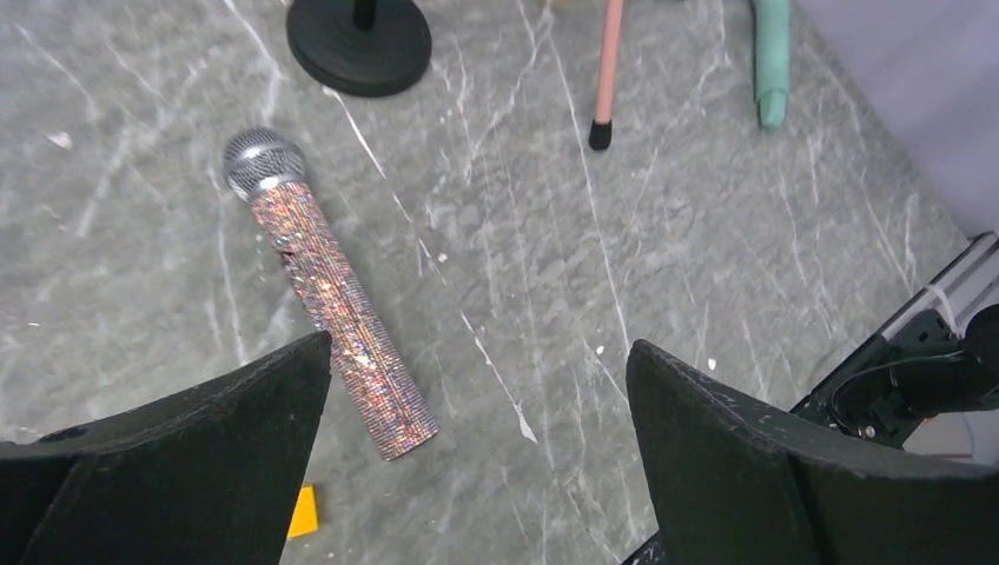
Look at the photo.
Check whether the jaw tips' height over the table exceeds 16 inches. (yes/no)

No

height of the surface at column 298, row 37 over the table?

Relative to the table, the height of the surface at column 298, row 37 is 0.7 inches.

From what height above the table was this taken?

The lens's height over the table is 13.9 inches.

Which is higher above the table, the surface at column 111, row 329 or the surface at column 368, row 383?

Of the surface at column 111, row 329 and the surface at column 368, row 383, the surface at column 368, row 383 is higher.

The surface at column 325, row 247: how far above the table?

The surface at column 325, row 247 is 1.5 inches above the table.

